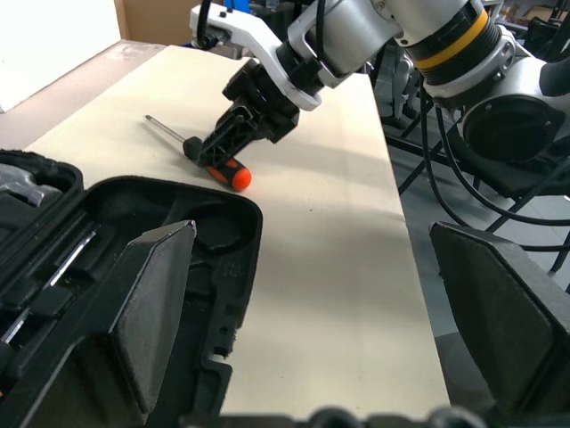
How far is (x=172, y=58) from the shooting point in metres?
0.576

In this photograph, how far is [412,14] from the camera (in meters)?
0.225

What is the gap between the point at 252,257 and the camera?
0.242 meters

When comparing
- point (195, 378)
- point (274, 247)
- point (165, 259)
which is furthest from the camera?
point (274, 247)

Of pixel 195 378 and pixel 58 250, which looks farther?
pixel 58 250

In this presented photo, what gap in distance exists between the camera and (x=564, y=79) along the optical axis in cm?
23.2

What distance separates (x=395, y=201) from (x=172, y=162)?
229 mm

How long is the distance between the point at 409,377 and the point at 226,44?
0.852 ft

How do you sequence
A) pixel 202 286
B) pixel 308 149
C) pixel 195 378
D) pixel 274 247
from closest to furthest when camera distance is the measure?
pixel 195 378 < pixel 202 286 < pixel 274 247 < pixel 308 149

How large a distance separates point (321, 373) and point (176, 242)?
0.508 feet

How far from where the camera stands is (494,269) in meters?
0.073

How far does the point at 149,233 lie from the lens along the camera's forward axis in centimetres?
8.7

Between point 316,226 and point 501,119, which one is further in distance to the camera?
point 316,226

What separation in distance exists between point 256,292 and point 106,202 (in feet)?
0.461

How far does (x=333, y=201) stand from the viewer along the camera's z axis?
0.342m

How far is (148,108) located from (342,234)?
0.296 meters

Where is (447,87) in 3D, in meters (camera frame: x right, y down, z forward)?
(0.121, -0.095, 0.257)

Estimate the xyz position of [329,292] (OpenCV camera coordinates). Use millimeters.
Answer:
(33, 56, 255)

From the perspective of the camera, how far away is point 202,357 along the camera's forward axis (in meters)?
0.182

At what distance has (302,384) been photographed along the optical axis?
0.657ft

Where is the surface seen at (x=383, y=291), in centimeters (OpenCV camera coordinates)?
(7.5, 5.7, 26.4)

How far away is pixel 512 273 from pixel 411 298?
0.675 ft
